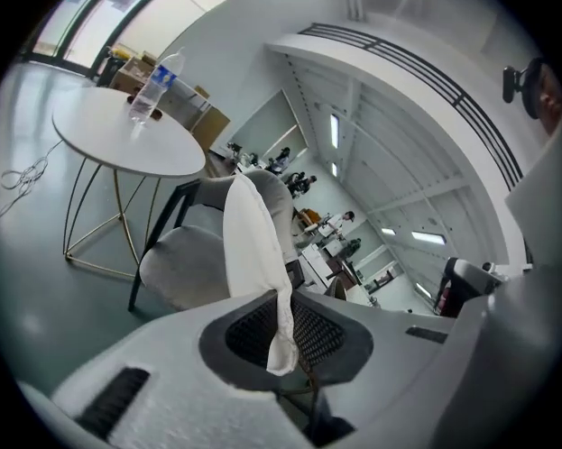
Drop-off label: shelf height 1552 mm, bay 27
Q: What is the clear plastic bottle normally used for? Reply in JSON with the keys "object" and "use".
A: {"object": "plastic bottle", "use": "holding drinks such as water"}
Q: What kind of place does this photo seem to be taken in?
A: A large indoor workspace
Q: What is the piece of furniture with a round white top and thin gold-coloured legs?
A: A round table
Q: distance from camera to the spot at pixel (207, 233)?
A: 52 centimeters.
Q: Not the pixel distance, the real one: how far is the spot at pixel (218, 127) from the spot at pixel (172, 173)?
A: 343 centimeters.
Q: Along the viewing direction, how far away is the spot at pixel (218, 127)?
A: 261 centimeters.
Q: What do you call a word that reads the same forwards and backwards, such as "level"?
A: A word that reads the same in both directions is called a palindrome.
Q: Measure the spot at (248, 233) to the spot at pixel (390, 131), straight line.
A: 284 centimeters.
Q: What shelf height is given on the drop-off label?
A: The label gives a shelf height of 1552 mm.
